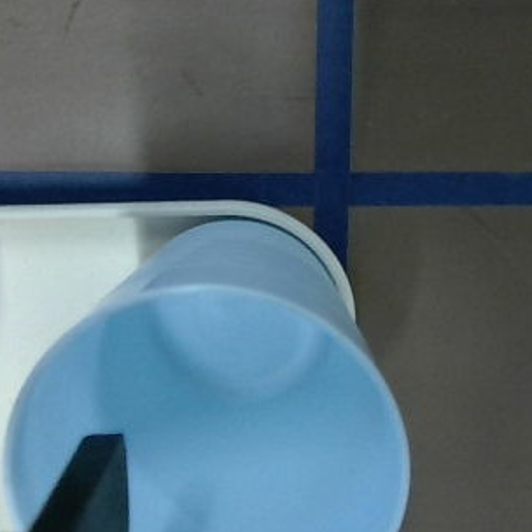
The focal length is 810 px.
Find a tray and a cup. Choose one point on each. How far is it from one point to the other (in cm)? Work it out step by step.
Tray: pixel (6, 277), depth ≈ 23.2 cm
Cup: pixel (228, 361), depth ≈ 23.9 cm
Gap in the image plane ≈ 6.8 cm
Depth gap = 23.9 - 23.2 = 0.7 cm
Total distance = √(gap in the image plane² + depth gap²) = √(6.8² + 0.7²) = 6.8 cm
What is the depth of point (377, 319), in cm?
24.0
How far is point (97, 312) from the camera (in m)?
0.15
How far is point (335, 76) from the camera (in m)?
0.22
